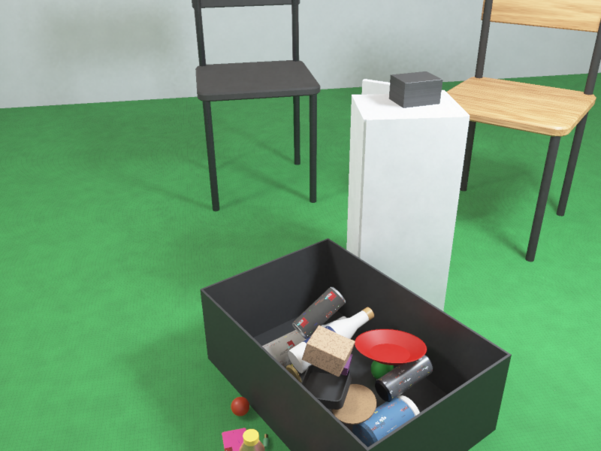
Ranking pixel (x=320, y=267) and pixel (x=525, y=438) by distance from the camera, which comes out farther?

Pixel (x=320, y=267), it's more distant.

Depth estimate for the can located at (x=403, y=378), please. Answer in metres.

Somewhere near 1.28 m.

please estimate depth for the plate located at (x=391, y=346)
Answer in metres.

Maybe 1.37 m.

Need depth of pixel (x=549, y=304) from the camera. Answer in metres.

I'd say 1.72 m.

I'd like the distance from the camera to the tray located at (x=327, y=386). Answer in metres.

Maybe 1.30 m.

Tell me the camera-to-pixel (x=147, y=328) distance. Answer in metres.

Pixel (x=147, y=328) sits about 1.64 m away.

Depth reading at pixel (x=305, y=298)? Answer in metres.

Roughly 1.67 m.

